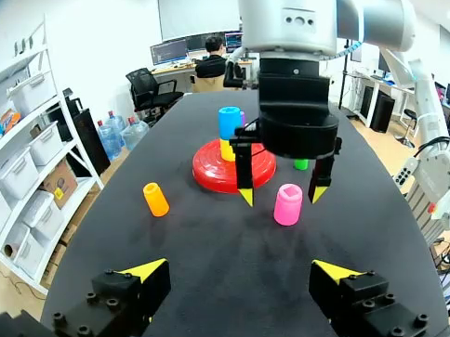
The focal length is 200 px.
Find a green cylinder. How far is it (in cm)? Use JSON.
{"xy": [300, 164], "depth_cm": 38.2}
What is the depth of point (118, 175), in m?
0.41
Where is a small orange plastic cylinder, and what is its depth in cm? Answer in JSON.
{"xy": [152, 191], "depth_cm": 29.1}
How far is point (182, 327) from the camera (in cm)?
18.7
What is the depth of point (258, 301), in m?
0.21
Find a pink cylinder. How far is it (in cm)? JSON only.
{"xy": [288, 203], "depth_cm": 26.4}
